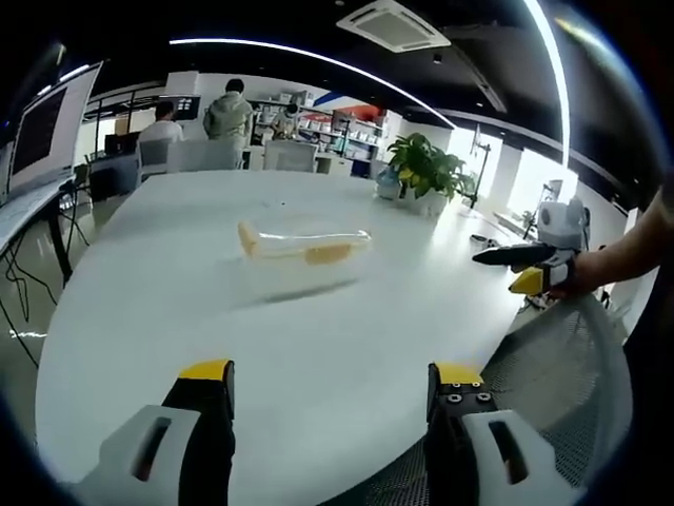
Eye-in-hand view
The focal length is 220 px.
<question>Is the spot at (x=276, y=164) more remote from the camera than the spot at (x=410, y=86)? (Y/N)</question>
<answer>N</answer>
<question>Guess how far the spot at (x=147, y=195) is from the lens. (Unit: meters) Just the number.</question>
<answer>0.52</answer>
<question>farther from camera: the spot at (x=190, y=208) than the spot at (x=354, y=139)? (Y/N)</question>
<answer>N</answer>
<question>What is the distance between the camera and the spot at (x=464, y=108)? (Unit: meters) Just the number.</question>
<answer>4.02</answer>
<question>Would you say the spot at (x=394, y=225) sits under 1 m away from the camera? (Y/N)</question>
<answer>Y</answer>
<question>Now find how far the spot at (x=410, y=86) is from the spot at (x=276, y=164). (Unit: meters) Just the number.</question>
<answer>4.98</answer>
